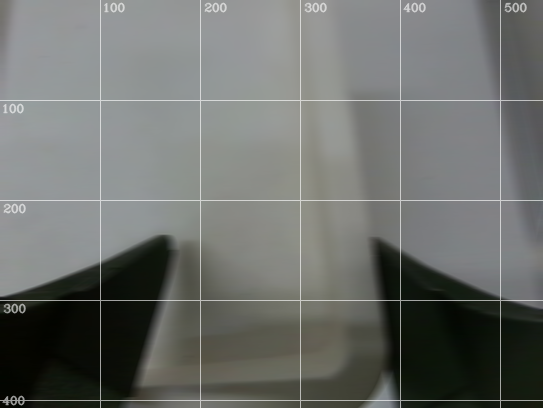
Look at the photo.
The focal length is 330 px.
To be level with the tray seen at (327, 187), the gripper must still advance 0.4 inches.
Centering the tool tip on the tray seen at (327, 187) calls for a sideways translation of 1.0 inches to the right.
